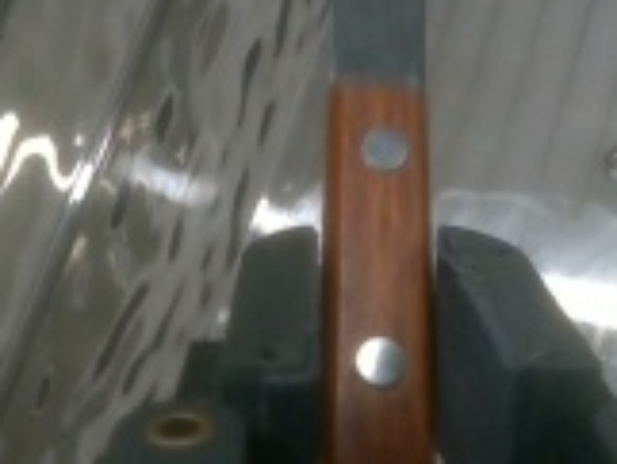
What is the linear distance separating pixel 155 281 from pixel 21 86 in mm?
40

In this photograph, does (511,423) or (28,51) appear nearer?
(511,423)

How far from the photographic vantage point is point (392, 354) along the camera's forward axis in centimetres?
8.6

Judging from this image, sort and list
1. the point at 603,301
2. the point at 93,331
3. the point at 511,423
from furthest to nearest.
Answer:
the point at 603,301
the point at 93,331
the point at 511,423

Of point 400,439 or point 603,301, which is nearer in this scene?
point 400,439

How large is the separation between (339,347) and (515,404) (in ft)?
0.072

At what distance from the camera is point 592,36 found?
0.195 m

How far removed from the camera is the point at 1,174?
0.460ft

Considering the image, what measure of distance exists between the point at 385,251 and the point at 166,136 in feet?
0.199

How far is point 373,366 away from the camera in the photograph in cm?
8.6

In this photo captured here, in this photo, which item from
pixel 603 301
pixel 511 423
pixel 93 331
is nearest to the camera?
pixel 511 423

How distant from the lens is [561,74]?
19.4 centimetres

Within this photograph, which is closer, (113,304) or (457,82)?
(113,304)

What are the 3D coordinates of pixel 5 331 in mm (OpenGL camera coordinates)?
(-56, -18, -153)

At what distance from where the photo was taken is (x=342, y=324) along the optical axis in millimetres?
86

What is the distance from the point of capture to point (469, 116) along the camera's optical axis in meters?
0.195

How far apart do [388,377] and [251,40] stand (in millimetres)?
91

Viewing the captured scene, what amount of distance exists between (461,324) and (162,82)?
7.0 centimetres

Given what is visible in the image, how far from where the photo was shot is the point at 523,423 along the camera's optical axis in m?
0.069

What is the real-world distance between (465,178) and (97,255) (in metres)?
0.095

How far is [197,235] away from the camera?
15.8 centimetres

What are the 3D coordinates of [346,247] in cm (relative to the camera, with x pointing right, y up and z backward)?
(0.4, -0.2, -8.8)

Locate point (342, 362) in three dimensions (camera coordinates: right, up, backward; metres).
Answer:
(0.004, -0.013, -0.085)
